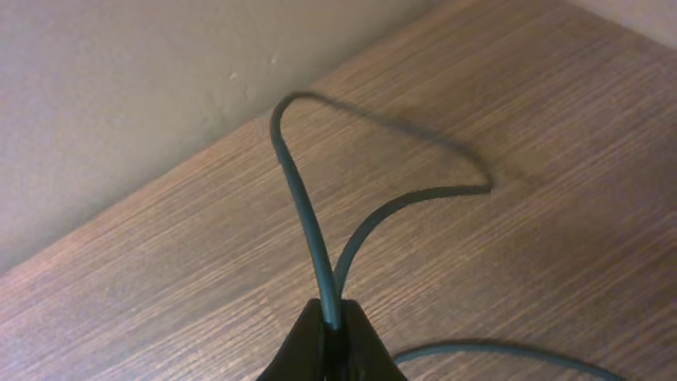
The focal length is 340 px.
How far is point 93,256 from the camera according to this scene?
0.254m

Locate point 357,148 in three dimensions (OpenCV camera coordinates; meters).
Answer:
(0.016, -0.029, 0.247)

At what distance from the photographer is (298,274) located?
21.2 cm

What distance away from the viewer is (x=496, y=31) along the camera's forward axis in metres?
0.271

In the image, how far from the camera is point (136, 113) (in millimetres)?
244

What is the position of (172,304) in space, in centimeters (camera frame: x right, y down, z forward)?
(-10.5, 7.4, 22.2)

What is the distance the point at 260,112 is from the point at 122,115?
100 millimetres

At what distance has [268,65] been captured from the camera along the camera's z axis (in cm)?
26.9

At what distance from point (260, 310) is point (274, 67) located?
0.183 m

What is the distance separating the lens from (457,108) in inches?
9.61

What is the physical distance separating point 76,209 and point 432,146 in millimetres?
281

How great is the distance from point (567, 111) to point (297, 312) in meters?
0.215

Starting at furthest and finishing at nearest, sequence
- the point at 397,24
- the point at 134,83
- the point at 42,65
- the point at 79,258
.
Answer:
the point at 397,24 → the point at 79,258 → the point at 134,83 → the point at 42,65

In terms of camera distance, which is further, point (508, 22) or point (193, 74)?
point (508, 22)

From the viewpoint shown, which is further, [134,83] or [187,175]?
[187,175]

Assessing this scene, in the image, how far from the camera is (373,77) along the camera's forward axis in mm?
277

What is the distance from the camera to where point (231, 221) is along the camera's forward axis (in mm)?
241
